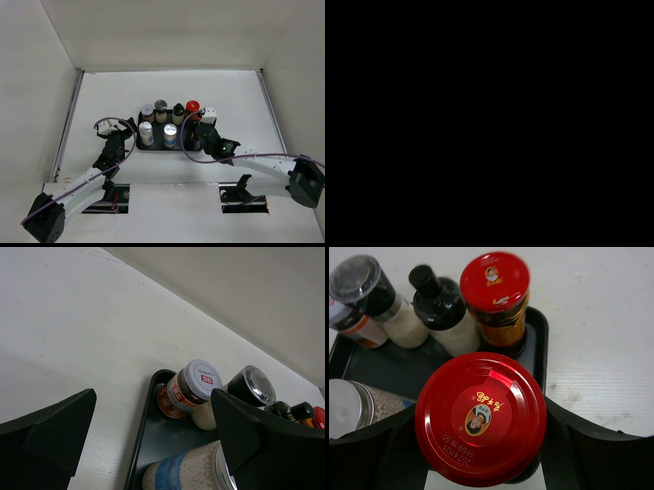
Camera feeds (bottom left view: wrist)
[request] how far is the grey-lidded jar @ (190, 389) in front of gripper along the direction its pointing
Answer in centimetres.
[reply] 7.0 centimetres
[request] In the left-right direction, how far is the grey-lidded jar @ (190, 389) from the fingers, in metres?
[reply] 0.048 metres to the right
